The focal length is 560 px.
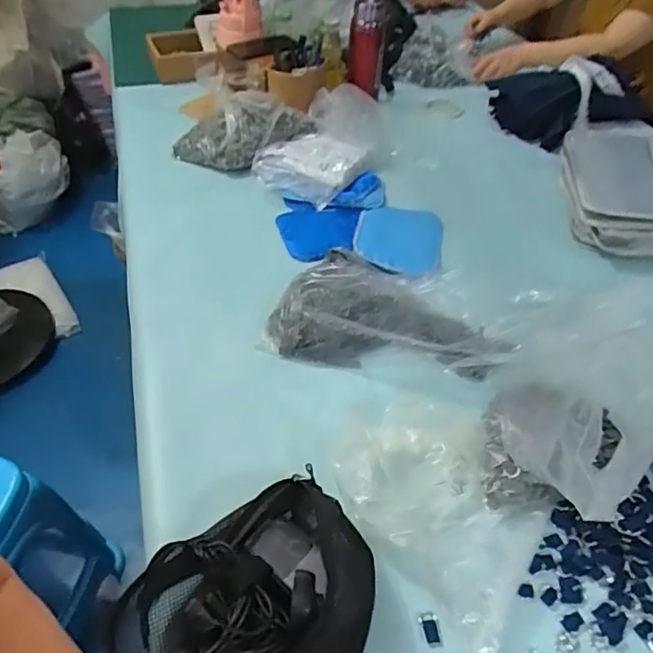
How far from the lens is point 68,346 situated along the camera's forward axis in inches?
65.44

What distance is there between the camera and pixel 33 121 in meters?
1.693

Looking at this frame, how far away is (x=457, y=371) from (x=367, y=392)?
5.30 inches

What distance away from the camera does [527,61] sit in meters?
1.333

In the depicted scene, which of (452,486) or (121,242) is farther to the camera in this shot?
(121,242)

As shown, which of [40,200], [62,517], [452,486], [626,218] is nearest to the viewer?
[452,486]

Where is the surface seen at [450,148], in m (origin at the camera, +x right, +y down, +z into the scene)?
(0.271, -0.388, 1.223)

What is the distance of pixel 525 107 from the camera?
118.4 cm

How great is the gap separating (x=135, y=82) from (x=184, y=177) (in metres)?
0.256

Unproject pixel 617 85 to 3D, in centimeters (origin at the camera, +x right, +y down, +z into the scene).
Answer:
(63.2, -52.4, 122.4)

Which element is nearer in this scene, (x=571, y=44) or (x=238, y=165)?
(x=238, y=165)

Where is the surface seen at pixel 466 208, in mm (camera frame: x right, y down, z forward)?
(293, -245, 1172)

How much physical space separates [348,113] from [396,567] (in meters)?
0.919

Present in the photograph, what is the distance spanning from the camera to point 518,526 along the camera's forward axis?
2.046 ft

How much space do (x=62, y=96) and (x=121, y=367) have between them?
869mm

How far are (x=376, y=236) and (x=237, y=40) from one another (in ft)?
2.055

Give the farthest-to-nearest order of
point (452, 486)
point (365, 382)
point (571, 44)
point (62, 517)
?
point (571, 44) → point (62, 517) → point (365, 382) → point (452, 486)

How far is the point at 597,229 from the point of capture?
3.000 feet

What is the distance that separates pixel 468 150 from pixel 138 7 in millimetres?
897

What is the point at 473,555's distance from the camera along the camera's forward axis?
577 mm

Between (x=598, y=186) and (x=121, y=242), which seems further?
(x=121, y=242)

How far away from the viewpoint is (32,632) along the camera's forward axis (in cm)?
30.1

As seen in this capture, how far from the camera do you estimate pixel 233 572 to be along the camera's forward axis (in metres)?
0.508
